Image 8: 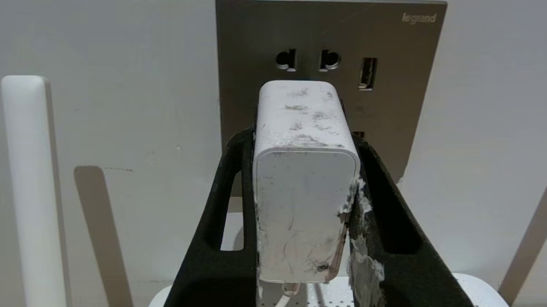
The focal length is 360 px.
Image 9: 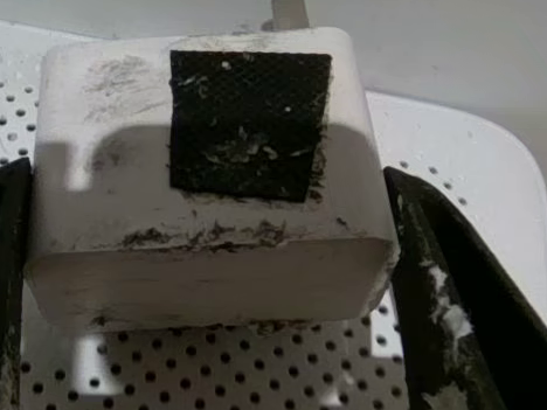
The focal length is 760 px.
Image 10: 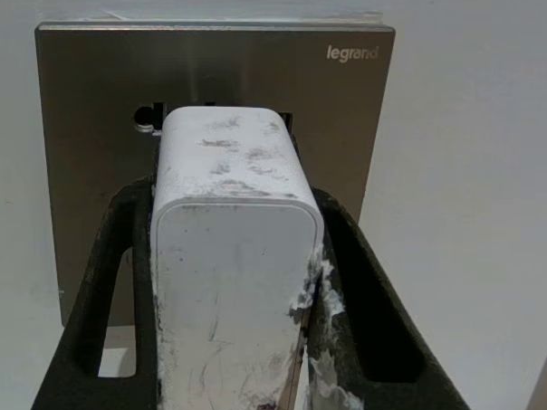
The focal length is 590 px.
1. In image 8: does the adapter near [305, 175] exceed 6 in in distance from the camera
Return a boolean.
False
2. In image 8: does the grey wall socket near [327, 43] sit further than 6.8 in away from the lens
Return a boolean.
False
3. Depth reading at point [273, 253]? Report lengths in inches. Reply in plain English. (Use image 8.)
I'd say 3.9 in.
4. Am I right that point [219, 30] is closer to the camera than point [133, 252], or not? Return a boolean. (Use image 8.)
True
